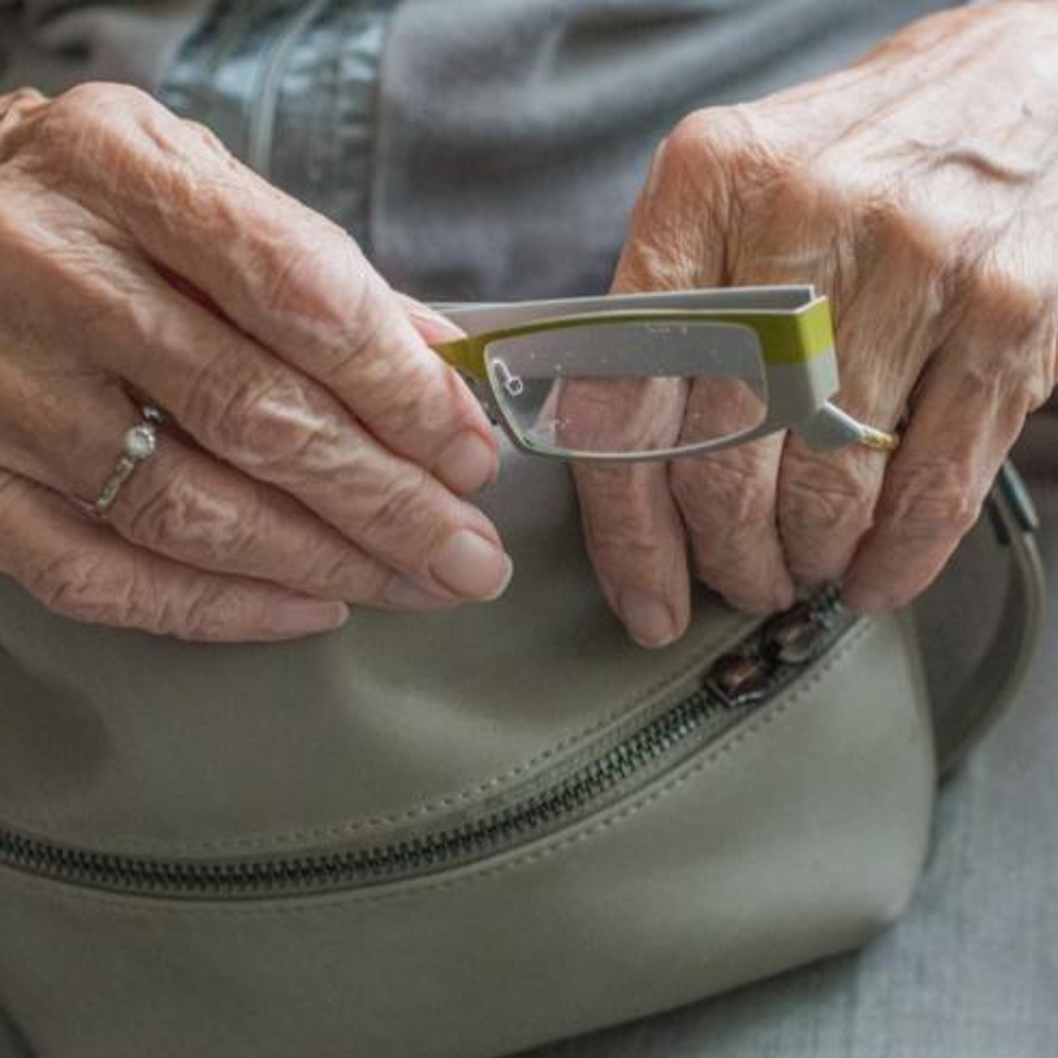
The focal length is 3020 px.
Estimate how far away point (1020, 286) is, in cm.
55.1
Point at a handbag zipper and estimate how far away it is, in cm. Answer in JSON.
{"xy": [469, 838], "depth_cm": 55.8}
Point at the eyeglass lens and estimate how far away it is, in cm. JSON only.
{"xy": [631, 387], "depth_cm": 52.8}
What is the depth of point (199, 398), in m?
0.522
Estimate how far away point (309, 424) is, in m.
0.520
